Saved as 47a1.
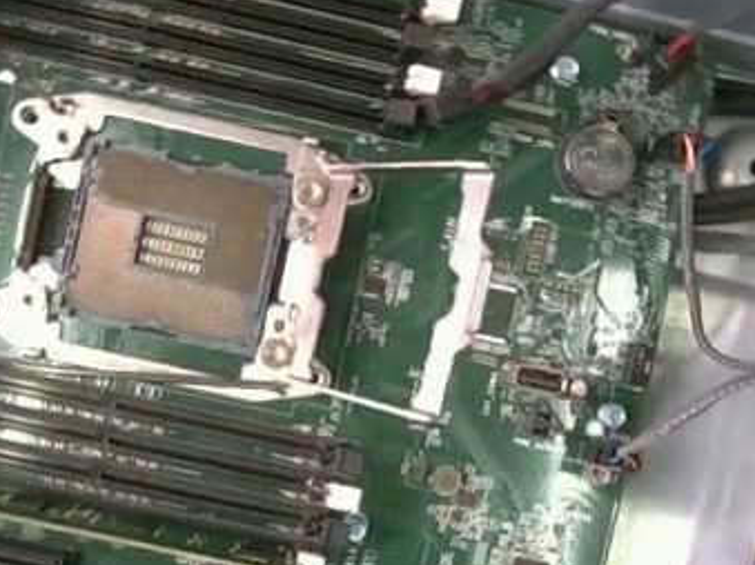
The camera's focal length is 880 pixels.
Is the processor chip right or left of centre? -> left
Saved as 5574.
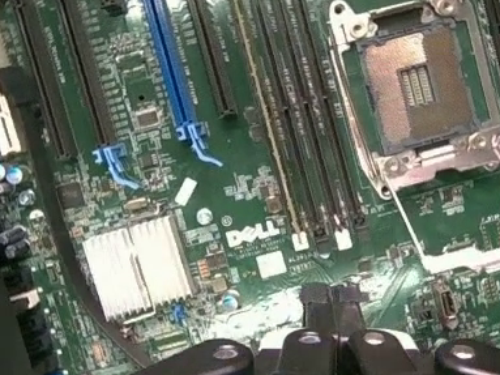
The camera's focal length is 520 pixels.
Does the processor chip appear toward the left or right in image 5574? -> right
